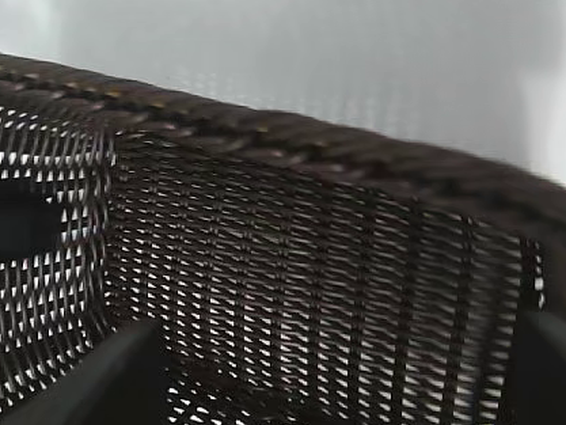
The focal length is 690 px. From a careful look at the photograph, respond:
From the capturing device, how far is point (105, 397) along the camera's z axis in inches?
3.73

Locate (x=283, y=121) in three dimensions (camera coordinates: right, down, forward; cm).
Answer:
(0.0, -3.4, 25.5)

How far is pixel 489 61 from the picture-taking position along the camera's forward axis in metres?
0.32

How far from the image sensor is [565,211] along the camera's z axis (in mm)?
206

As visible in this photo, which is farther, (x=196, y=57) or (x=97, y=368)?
(x=196, y=57)

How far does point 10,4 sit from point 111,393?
1.407 feet

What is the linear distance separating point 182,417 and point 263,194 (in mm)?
119

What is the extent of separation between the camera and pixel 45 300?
1.203 feet

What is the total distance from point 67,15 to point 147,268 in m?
0.17

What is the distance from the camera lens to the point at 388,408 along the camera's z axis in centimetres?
34.4

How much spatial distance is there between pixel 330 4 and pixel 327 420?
0.21m

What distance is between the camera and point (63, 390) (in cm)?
9.5

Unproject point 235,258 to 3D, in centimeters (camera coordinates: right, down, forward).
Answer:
(-2.6, 2.5, 38.2)

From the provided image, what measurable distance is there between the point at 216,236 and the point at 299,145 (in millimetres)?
152

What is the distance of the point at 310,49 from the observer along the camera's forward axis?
1.179 ft

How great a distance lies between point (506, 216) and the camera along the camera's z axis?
0.21 meters

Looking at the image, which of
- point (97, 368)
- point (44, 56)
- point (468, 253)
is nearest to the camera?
point (97, 368)

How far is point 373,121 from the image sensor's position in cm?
34.4

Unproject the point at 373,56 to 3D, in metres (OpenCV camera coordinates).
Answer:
(0.045, -0.078, 0.342)

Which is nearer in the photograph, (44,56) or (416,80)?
(416,80)

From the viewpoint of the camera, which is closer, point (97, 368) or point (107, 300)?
point (97, 368)

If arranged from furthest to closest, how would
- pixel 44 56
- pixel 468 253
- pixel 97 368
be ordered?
pixel 44 56, pixel 468 253, pixel 97 368

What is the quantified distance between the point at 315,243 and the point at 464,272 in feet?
0.26
